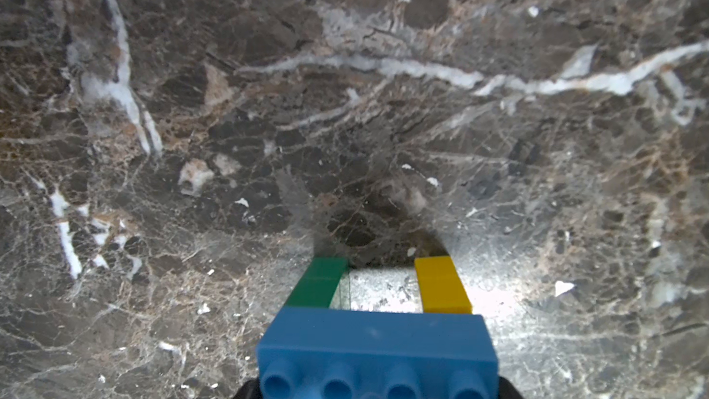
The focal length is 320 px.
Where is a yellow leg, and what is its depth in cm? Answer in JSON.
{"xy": [445, 299], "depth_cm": 10.8}
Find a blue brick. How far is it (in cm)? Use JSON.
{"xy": [378, 382], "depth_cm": 8.2}
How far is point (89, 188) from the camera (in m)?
0.143
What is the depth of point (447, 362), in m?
0.079
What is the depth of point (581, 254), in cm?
13.4
